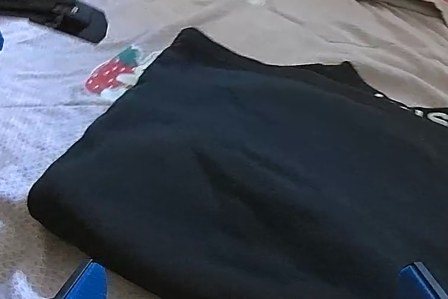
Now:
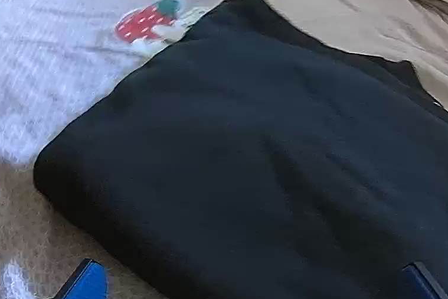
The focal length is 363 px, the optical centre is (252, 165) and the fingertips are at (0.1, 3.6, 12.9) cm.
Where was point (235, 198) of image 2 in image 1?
[176, 201]
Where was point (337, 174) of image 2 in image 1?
[261, 171]
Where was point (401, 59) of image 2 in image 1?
[341, 61]
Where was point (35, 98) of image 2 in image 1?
[26, 150]
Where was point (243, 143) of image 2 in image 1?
[181, 159]
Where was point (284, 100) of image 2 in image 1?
[216, 119]
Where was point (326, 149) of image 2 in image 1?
[252, 153]
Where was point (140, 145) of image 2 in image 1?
[104, 172]
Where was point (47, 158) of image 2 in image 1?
[35, 192]
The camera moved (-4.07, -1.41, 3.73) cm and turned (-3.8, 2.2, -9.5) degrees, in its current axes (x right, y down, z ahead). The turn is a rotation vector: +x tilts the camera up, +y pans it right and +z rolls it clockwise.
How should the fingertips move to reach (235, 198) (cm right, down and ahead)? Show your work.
Match in image 1: (176, 201)
Lens distortion: small
Corrected for the turn = (176, 201) rotated by (3.8, -2.2, 9.5) degrees = (159, 163)
Shift in x = 159 - 235 = -76 px
Pixels from centre = 159 - 252 = -93 px
Depth = (focal length · move right - pixels from centre · move ahead) / shift = (363 · (-4.07) - (-93) · 3.73) / (-76) = (-1477.41 - (-346.89)) / (-76) = -1130.52 / (-76) = 14.9 cm
Right of the camera = (x - centre x) · depth / focal length = (235 - 252) · 14.9 / 363 = -0.7 cm
Down from the camera = (y - centre y) · depth / focal length = (198 - 165) · 14.9 / 363 = 1.4 cm
Offset = (right, down, depth) - fingertips = (-0.7, 1.4, 14.9) - (0.1, 3.6, 12.9) = (-0.8, -2.2, 2.0) cm
If I closed now, would that point be between the fingertips? no
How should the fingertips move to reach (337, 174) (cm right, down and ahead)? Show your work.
Match in image 1: (261, 171)
Lens distortion: small
Corrected for the turn = (261, 171) rotated by (3.8, -2.2, 9.5) degrees = (248, 147)
Shift in x = 248 - 337 = -89 px
Pixels from centre = 248 - 252 = -4 px
Depth = (focal length · move right - pixels from centre · move ahead) / shift = (363 · (-4.07) - (-4) · 3.73) / (-89) = (-1477.41 - (-14.92)) / (-89) = -1462.49 / (-89) = 16.4 cm
Right of the camera = (x - centre x) · depth / focal length = (337 - 252) · 16.4 / 363 = 3.8 cm
Down from the camera = (y - centre y) · depth / focal length = (174 - 165) · 16.4 / 363 = 0.4 cm
Offset = (right, down, depth) - fingertips = (3.8, 0.4, 16.4) - (0.1, 3.6, 12.9) = (3.7, -3.2, 3.5) cm
If I closed now, would that point be between the fingertips? no
